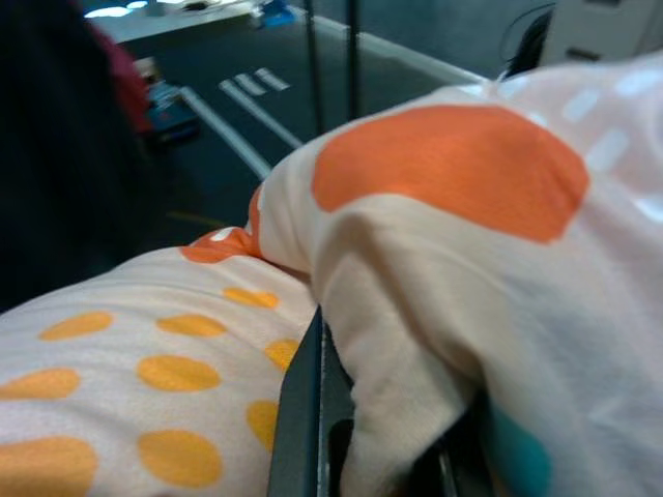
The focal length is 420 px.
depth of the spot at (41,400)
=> 0.074 m
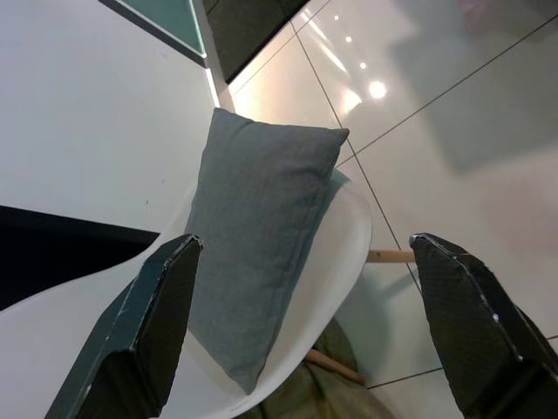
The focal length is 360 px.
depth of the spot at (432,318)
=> 0.099 m
